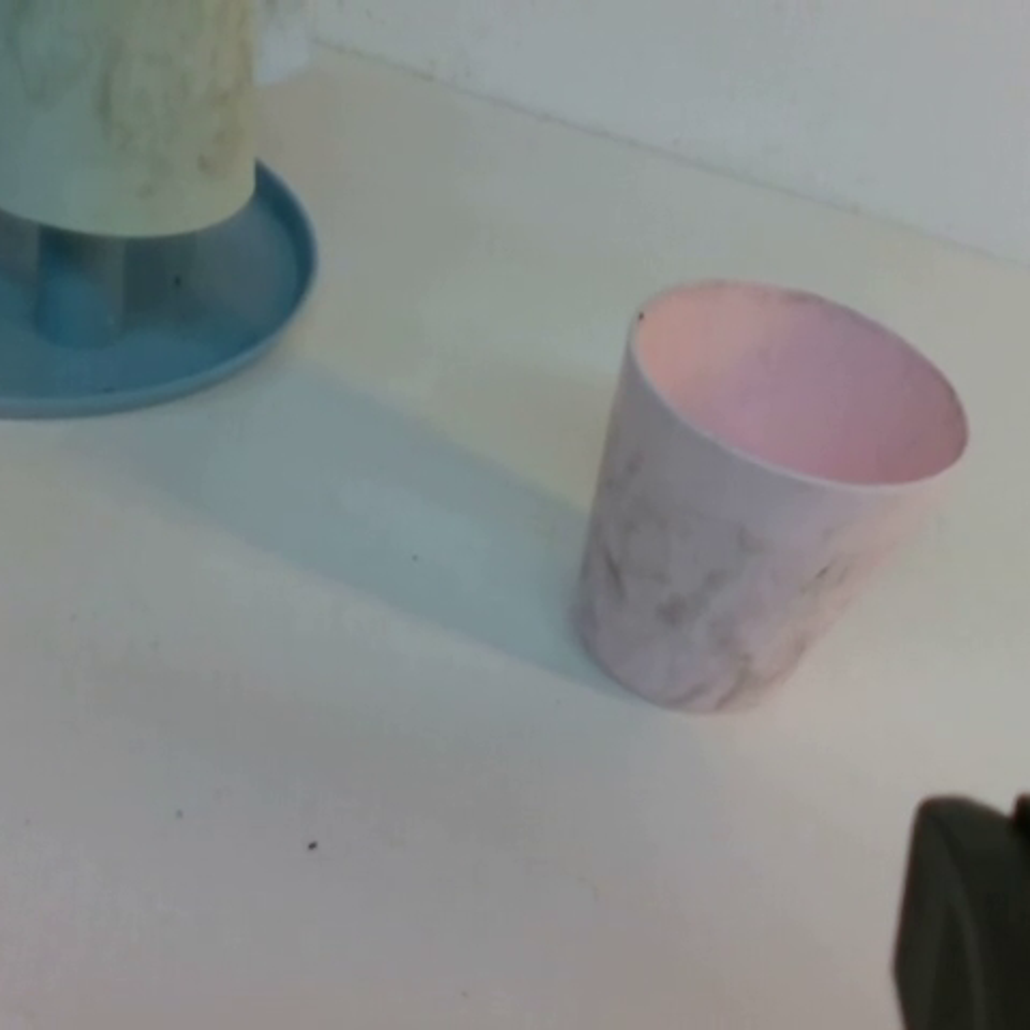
Planning a pinch grasp on the cup at x=786, y=438: how wide is it? Round it.
Answer: roughly 7 cm
Give me the longest visible dimension of the cup at x=786, y=438. Round it.
Answer: roughly 10 cm
